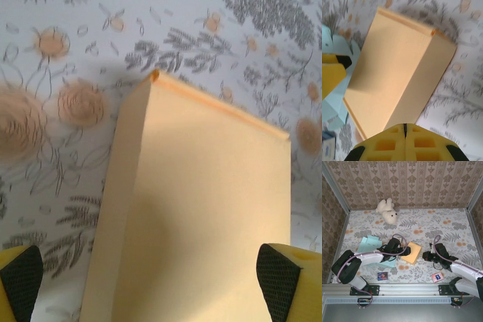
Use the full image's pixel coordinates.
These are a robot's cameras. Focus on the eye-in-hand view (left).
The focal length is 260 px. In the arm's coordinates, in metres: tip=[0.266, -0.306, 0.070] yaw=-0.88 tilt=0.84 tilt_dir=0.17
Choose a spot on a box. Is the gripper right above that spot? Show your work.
Box: pixel (202, 221)
Where the gripper would land: (132, 253)
Offset right in the picture ≈ 0.035 m
Offset up in the picture ≈ 0.013 m
Picture right, in the arm's axes = (cos(yaw), sin(yaw)) = (cos(-0.88), sin(-0.88)) = (0.637, -0.771)
Picture up, in the arm's axes = (-sin(yaw), cos(yaw)) = (0.771, 0.637)
Move = offset right · picture right + offset up · picture up = 0.035 · (0.637, -0.771) + 0.013 · (0.771, 0.637) = (0.032, -0.019) m
New position = tip + move = (0.266, -0.306) + (0.032, -0.019) = (0.298, -0.325) m
Length of the move = √(0.032² + (-0.019)²) = 0.037 m
Lined up (within 0.02 m)? 0.037 ≥ 0.02, so no
